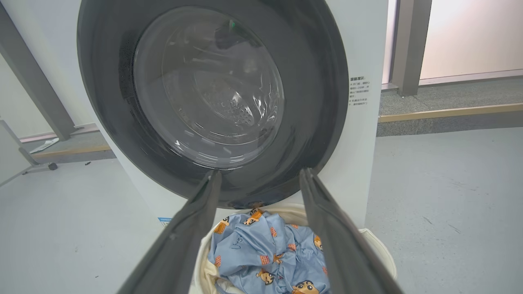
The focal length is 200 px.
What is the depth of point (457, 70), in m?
1.13
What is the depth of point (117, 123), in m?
0.43
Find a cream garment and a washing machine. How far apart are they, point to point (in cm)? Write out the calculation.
Cream garment: pixel (291, 210), depth ≈ 49.0 cm
Washing machine: pixel (233, 83), depth ≈ 41.5 cm
Difference across the image ≈ 31.6 cm
Depth difference = 49.0 - 41.5 = 7.5 cm
Total distance = sqrt(difference across the image^2 + depth difference^2) = sqrt(31.6^2 + 7.5^2) = 32.5 cm
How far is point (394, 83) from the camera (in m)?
1.21
